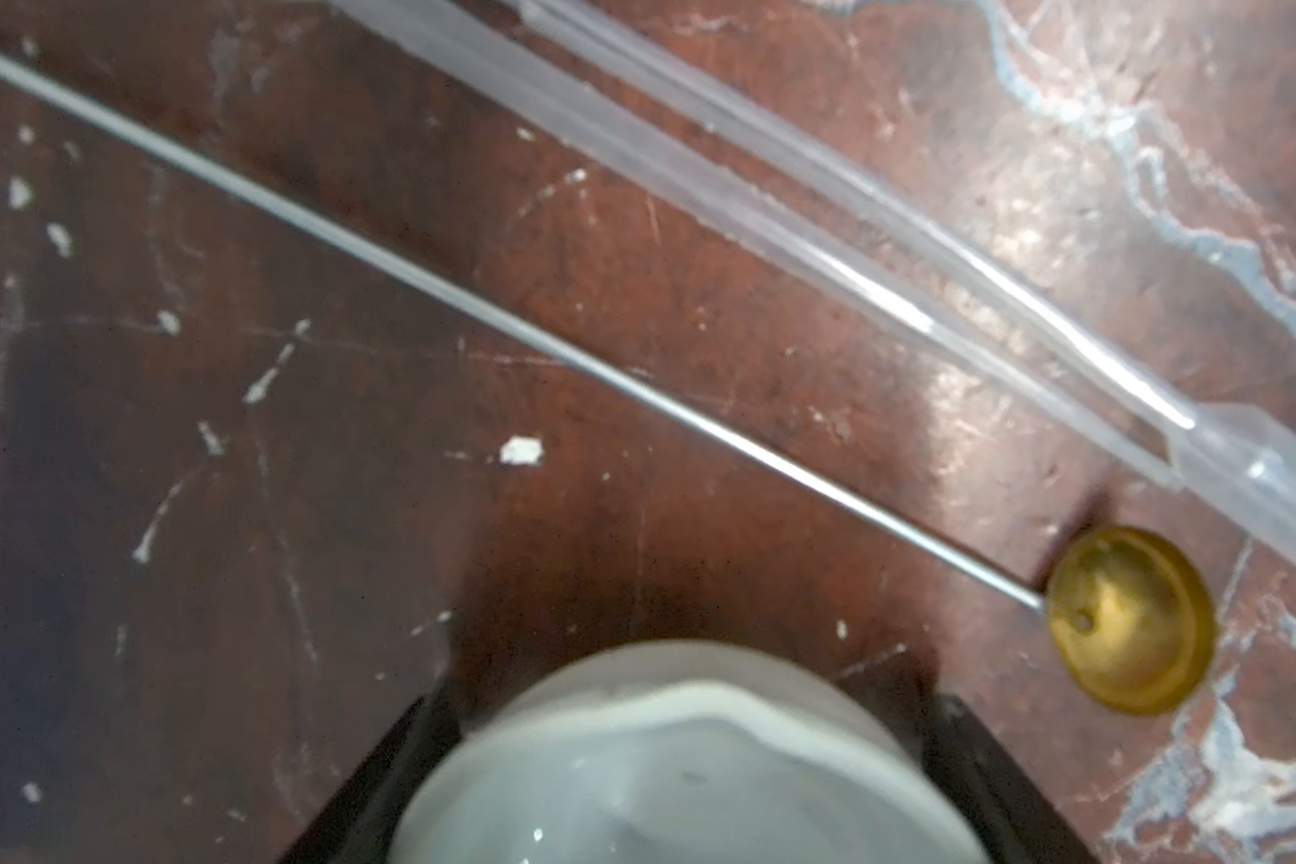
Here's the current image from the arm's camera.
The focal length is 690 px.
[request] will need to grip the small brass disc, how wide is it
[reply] 19 mm
